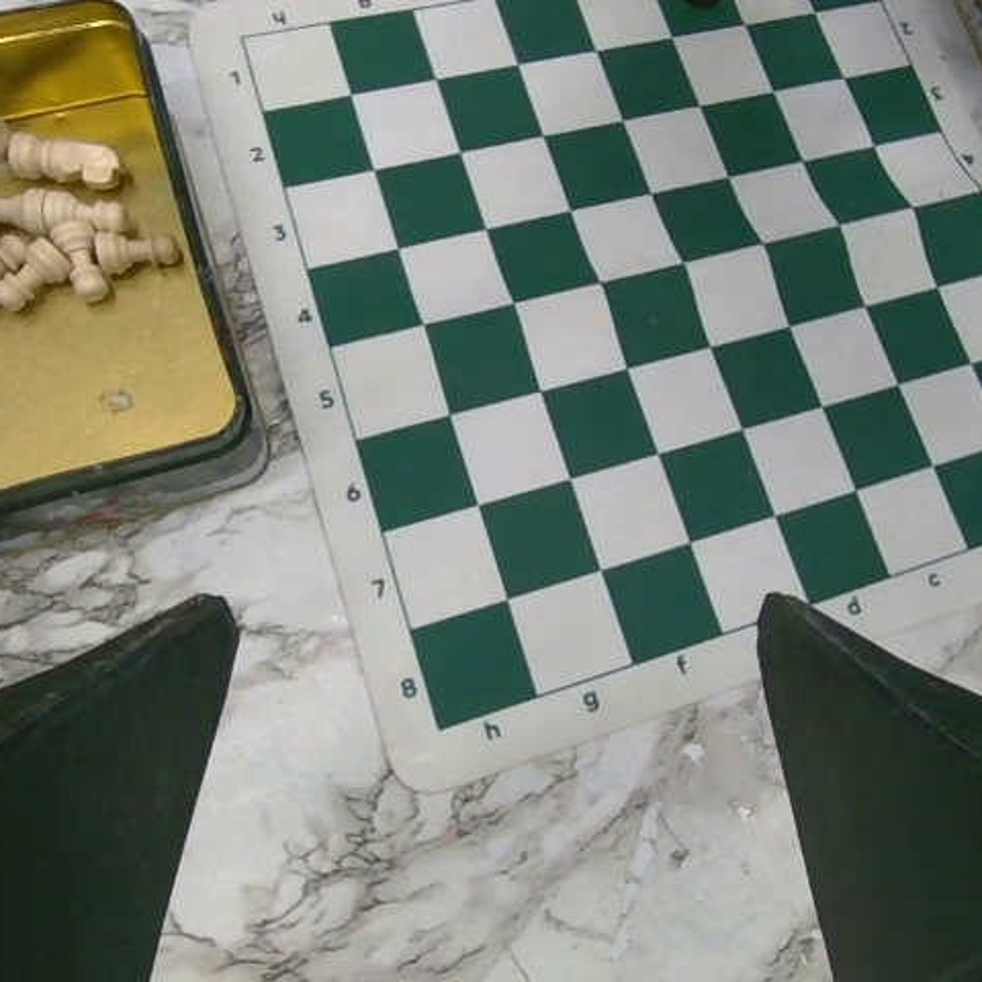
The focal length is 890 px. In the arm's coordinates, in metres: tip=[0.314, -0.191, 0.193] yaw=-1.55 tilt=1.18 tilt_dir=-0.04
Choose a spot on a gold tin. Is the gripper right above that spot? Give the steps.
Gold tin: at (66, 418)
Where the gripper would land: (446, 701)
Gap right in the picture ≈ -0.140 m
Gap up in the picture ≈ 0.099 m
Picture right, in the arm's axes = (cos(yaw), sin(yaw)) = (cos(-1.55), sin(-1.55)) = (0.021, -1.000)
Picture up, in the arm's axes = (-sin(yaw), cos(yaw)) = (1.000, 0.021)
Move = gap right × picture right + gap up × picture up = -0.140 × (0.021, -1.000) + 0.099 × (1.000, 0.021) = (0.096, 0.142) m
Target = tip + move = (0.314, -0.191) + (0.096, 0.142) = (0.410, -0.049) m
Distance to move = √(0.096² + 0.142²) = 0.171 m
Lined up (within 0.02 m)? 0.171 ≥ 0.02, so no
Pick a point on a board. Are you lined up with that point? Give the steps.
Board: at (682, 356)
Where the gripper would land: (446, 701)
Gap right in the picture ≈ 0.092 m
Gap up in the picture ≈ 0.137 m
Picture right, in the arm's axes = (cos(yaw), sin(yaw)) = (cos(-1.55), sin(-1.55)) = (0.021, -1.000)
Picture up, in the arm's axes = (-sin(yaw), cos(yaw)) = (1.000, 0.021)
Move = gap right × picture right + gap up × picture up = 0.092 × (0.021, -1.000) + 0.137 × (1.000, 0.021) = (0.139, -0.089) m
Target = tip + move = (0.314, -0.191) + (0.139, -0.089) = (0.453, -0.280) m
Distance to move = √(0.139² + (-0.089)²) = 0.165 m
Lined up (within 0.02 m)? 0.165 ≥ 0.02, so no
